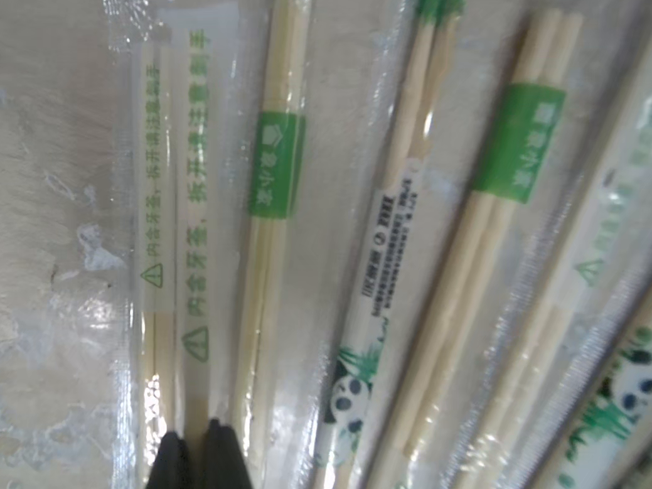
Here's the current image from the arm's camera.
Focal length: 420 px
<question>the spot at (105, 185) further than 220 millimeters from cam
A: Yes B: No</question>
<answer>B</answer>
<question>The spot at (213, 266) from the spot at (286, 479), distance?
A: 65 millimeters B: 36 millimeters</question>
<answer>A</answer>
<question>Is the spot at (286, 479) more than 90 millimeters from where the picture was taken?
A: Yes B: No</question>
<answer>A</answer>
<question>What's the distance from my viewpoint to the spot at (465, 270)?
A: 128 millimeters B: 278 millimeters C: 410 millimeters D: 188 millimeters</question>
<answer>A</answer>
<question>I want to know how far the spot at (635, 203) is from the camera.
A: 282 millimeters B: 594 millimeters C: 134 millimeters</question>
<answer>C</answer>
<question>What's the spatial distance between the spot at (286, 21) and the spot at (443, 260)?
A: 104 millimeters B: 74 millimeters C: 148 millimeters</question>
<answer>B</answer>
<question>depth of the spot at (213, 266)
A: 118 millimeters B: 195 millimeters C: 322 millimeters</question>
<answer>A</answer>
